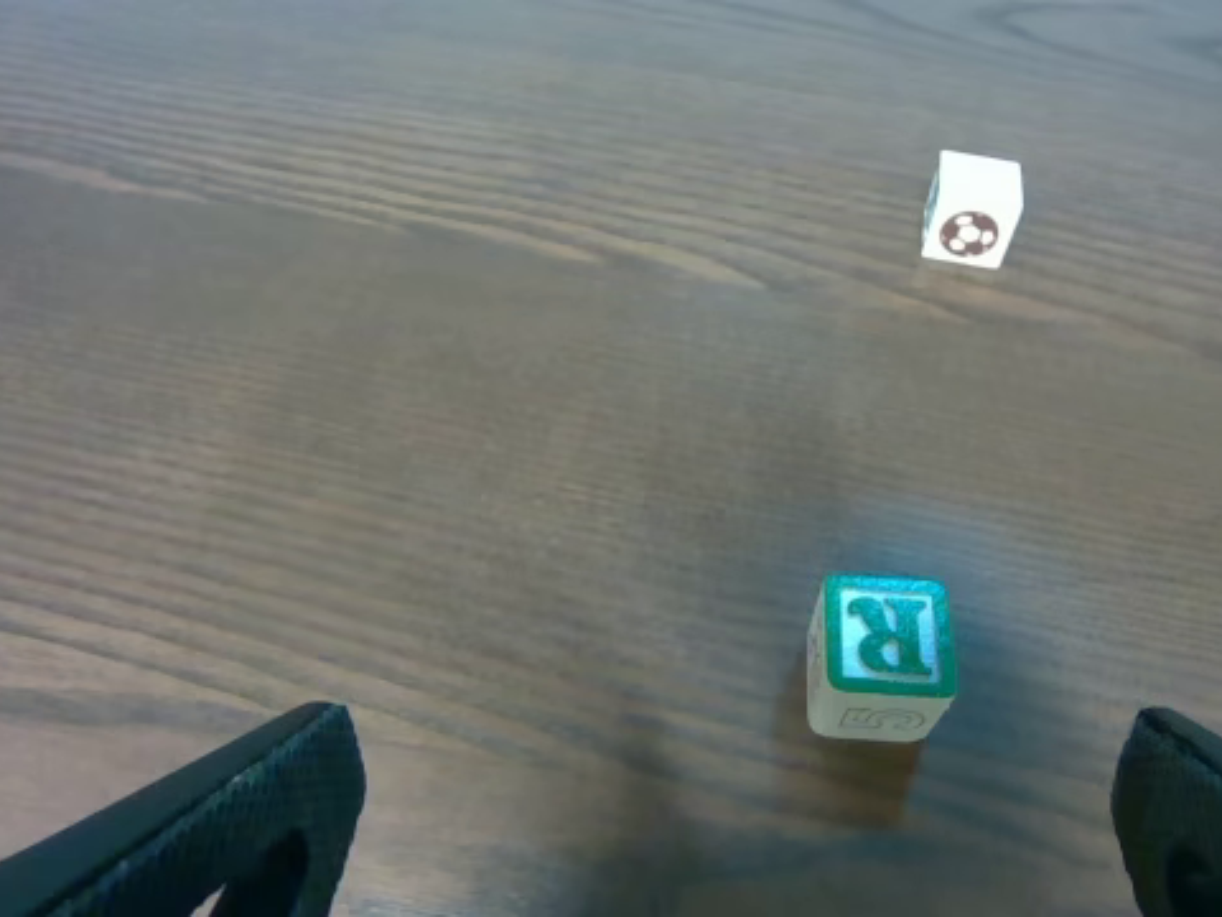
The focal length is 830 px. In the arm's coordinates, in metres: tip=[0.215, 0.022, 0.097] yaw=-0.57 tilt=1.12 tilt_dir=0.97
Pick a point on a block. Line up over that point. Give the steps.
Block: at (976, 194)
Where the gripper would land: below the picture
Gap right in the picture ≈ 0.094 m
Gap up in the picture ≈ 0.229 m
Picture right, in the arm's axes = (cos(yaw), sin(yaw)) = (cos(-0.57), sin(-0.57)) = (0.842, -0.540)
Picture up, in the arm's axes = (-sin(yaw), cos(yaw)) = (0.540, 0.842)
Move = gap right × picture right + gap up × picture up = 0.094 × (0.842, -0.540) + 0.229 × (0.540, 0.842) = (0.203, 0.142) m
Goal = tip + move = (0.215, 0.022) + (0.203, 0.142) = (0.418, 0.164) m
Distance to move = √(0.203² + 0.142²) = 0.248 m
Lined up already (within 0.02 m)? 0.248 ≥ 0.02, so no
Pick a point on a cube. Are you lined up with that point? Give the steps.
Cube: at (882, 648)
Where the gripper would land: below the picture
Gap right in the picture ≈ 0.041 m
Gap up in the picture ≈ 0.051 m
Picture right, in the arm's axes = (cos(yaw), sin(yaw)) = (cos(-0.57), sin(-0.57)) = (0.842, -0.540)
Picture up, in the arm's axes = (-sin(yaw), cos(yaw)) = (0.540, 0.842)
Move = gap right × picture right + gap up × picture up = 0.041 × (0.842, -0.540) + 0.051 × (0.540, 0.842) = (0.062, 0.021) m
Goal = tip + move = (0.215, 0.022) + (0.062, 0.021) = (0.277, 0.043) m
Distance to move = √(0.062² + 0.021²) = 0.065 m
Lined up (within 0.02 m)? 0.065 ≥ 0.02, so no
